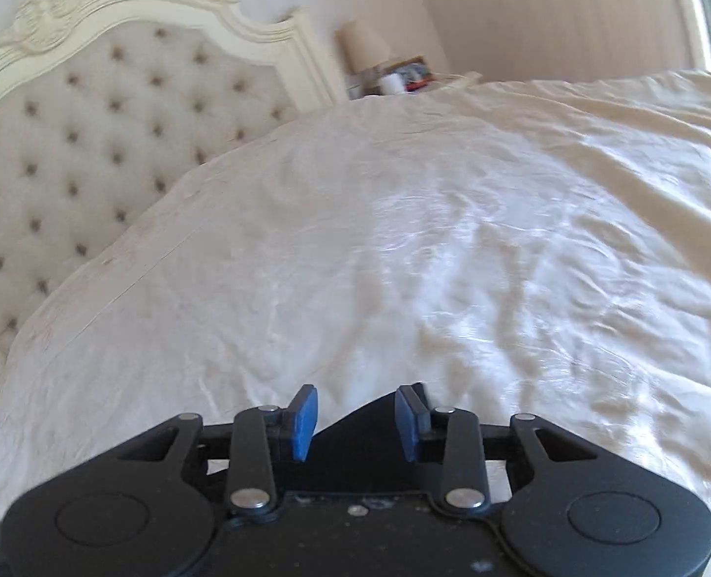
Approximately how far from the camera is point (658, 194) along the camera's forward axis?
0.282 meters

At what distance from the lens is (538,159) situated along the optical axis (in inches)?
18.14

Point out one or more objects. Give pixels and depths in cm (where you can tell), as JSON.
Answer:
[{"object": "tufted cream headboard", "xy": [79, 144], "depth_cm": 80.5}, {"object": "pants", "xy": [359, 439]}, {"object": "bedspread", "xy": [399, 252], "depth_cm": 40.6}]

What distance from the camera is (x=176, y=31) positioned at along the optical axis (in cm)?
90.6

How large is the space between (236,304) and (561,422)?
39.4 centimetres

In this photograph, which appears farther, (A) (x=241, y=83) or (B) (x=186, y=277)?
(A) (x=241, y=83)

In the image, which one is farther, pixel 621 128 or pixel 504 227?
pixel 621 128

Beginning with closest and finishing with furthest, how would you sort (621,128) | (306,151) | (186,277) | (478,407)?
(478,407) → (621,128) → (186,277) → (306,151)

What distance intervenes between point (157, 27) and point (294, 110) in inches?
25.12

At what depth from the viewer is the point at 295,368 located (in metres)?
0.334

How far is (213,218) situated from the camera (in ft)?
2.412

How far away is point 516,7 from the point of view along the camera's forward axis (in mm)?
1285

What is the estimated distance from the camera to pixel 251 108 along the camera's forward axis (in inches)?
45.55

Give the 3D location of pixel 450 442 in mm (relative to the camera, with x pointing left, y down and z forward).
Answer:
(-21, 34, 75)

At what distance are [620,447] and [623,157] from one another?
0.388 meters

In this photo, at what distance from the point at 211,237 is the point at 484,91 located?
75.8 centimetres

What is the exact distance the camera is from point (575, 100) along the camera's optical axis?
1.781 feet

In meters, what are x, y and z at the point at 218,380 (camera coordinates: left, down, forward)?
(0.144, 0.095, 0.359)
